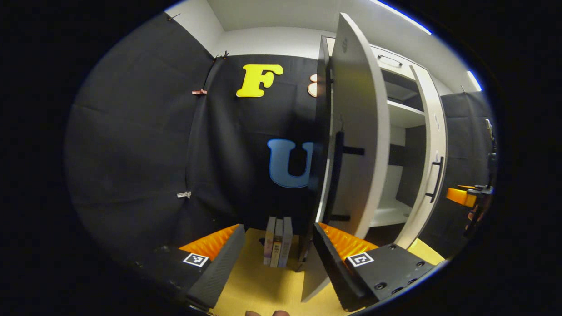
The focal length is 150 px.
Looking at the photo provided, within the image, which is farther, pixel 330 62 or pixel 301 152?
pixel 301 152

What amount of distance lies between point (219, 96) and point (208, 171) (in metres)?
0.556

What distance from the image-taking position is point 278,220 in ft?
1.880

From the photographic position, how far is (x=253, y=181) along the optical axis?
34.22 inches

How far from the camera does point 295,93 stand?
2.828ft

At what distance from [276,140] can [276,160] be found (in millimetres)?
134

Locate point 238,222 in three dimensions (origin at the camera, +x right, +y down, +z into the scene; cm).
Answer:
(-28.9, 49.7, 87.0)

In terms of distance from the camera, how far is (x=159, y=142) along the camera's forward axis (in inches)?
21.00

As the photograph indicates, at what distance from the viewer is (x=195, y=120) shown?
0.761m

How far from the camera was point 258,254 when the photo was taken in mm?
557

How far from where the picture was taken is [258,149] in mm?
864

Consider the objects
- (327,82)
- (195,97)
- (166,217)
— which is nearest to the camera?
(327,82)

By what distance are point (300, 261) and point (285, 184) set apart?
21.15 inches

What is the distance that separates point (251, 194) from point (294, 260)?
0.517 metres

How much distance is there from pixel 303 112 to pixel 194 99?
2.326 feet

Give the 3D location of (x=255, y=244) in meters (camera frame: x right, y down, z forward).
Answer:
(-0.136, 0.533, 0.650)

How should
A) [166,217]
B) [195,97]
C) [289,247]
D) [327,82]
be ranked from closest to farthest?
[327,82], [289,247], [166,217], [195,97]

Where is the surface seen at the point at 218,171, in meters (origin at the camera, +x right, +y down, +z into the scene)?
(-0.389, 0.095, 0.840)

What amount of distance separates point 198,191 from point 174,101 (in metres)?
0.645

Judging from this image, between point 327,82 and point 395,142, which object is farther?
point 395,142

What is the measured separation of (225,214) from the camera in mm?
858

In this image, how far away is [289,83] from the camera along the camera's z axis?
860 millimetres

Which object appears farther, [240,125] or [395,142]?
[240,125]
